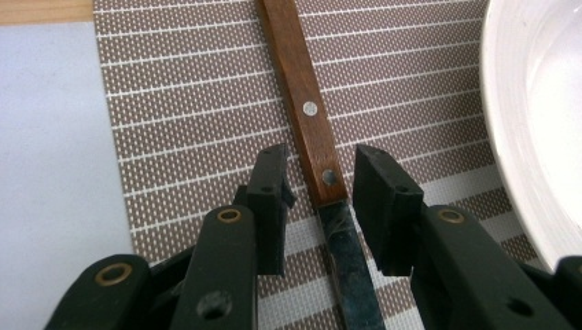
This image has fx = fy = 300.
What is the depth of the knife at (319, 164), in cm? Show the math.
Real size ≈ 1.4 cm
Opposite edges: (302, 169), (337, 159)
Size in the image = √((337 − 302)² + (169 − 159)²) = 36 px
Depth = focal length × real size / size in the image = 300 × 1.4 / 36 = 11.7 cm
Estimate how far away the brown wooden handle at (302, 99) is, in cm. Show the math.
Real size ≈ 1.5 cm
Opposite edges: (284, 104), (318, 95)
Size in the image = √((318 − 284)² + (104 − 95)²) = 35 px
Depth = focal length × real size / size in the image = 300 × 1.5 / 35 = 12.9 cm
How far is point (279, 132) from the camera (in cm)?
12.3
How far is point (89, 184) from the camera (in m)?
0.104
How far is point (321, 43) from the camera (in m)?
0.138
